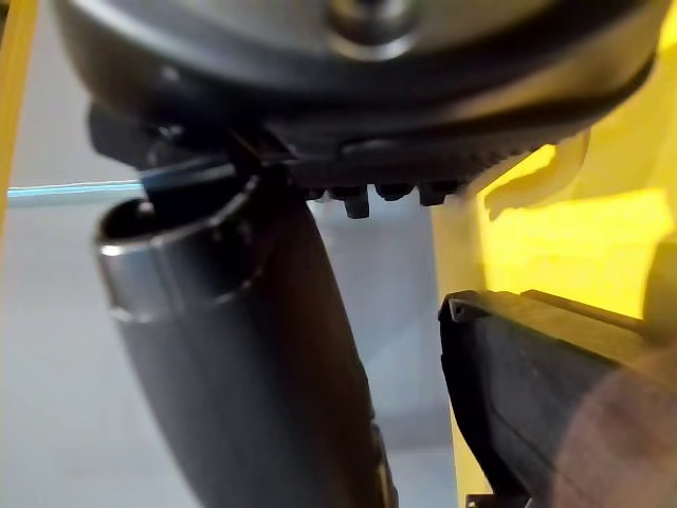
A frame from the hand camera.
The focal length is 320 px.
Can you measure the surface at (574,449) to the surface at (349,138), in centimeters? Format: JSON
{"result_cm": 12.6}
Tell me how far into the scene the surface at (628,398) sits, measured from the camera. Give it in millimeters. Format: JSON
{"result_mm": 85}
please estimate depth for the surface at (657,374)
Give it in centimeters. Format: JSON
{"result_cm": 8.0}
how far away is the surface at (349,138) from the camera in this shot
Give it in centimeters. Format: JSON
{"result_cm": 6.1}
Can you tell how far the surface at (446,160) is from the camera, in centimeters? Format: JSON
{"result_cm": 6.9}
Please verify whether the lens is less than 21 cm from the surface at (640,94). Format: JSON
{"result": true}
